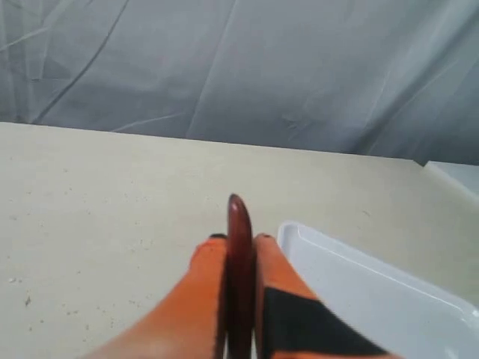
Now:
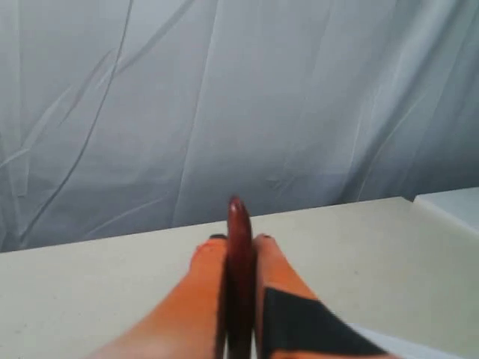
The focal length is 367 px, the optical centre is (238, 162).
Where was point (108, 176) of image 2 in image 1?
[126, 77]
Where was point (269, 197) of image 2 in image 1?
[282, 136]
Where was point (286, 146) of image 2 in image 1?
[310, 85]
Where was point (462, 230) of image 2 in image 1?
[468, 200]
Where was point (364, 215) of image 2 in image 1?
[376, 168]
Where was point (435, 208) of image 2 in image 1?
[446, 175]
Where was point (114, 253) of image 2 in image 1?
[129, 150]
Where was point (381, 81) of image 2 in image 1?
[420, 34]
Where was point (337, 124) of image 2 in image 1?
[366, 72]
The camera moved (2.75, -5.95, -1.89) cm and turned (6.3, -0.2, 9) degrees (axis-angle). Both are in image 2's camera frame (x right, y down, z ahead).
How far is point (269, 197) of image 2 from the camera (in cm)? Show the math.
Match in image 1: (282, 136)
Lens distortion: small
Corrected for the turn = (282, 136) rotated by (-6.3, 0.2, -9) degrees = (282, 170)
Parallax in y = 170 - 197 = -27 px
Pixels from centre = 170 - 162 = 8 px
Depth = (focal length × move down - pixels from centre × move ahead) / parallax = (367 × (-5.95) - 8 × (-1.89)) / (-27) = (-2183.65 - (-15.12)) / (-27) = -2168.53 / (-27) = 80.3 cm
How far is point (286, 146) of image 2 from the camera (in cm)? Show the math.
Match in image 1: (310, 85)
Lens distortion: small
Corrected for the turn = (310, 85) rotated by (-6.3, 0.2, -9) degrees = (300, 116)
Parallax in y = 116 - 146 = -30 px
Pixels from centre = 116 - 162 = -46 px
Depth = (focal length × move down - pixels from centre × move ahead) / parallax = (367 × (-5.95) - (-46) × (-1.89)) / (-30) = (-2183.65 - 86.94) / (-30) = -2270.59 / (-30) = 75.7 cm
